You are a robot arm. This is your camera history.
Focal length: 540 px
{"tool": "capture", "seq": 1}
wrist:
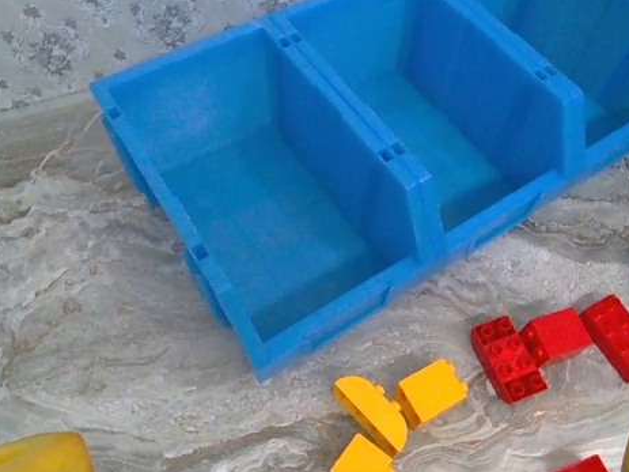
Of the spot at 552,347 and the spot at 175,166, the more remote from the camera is the spot at 175,166.
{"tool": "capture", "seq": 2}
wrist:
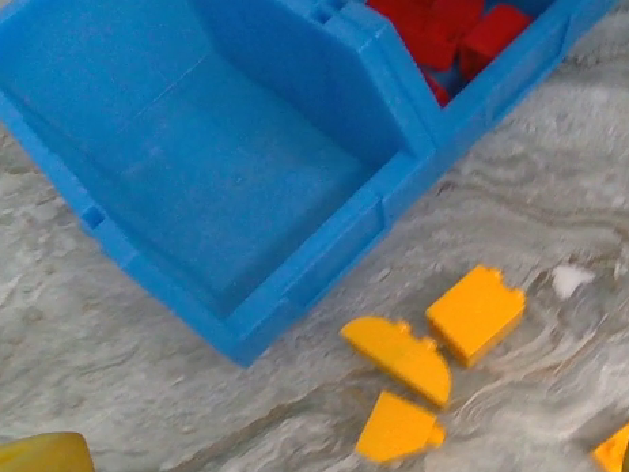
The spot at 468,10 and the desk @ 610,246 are 17.4 cm apart.
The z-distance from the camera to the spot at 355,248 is 29.0 cm.
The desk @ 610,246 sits 28.7 cm from the camera.
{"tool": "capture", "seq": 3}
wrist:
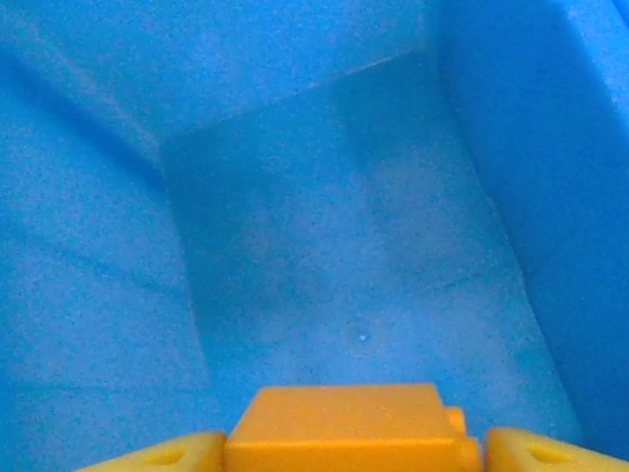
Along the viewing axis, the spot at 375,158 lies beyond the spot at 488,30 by 7.0 cm.
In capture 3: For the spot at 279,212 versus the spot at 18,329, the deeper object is the spot at 279,212.
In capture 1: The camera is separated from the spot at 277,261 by 45.3 cm.
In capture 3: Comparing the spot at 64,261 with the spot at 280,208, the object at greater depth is the spot at 280,208.
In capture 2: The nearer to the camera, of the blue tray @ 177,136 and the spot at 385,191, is the spot at 385,191.
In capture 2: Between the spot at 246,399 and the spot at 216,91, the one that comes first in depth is the spot at 246,399.
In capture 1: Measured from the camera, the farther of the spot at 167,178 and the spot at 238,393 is the spot at 167,178.
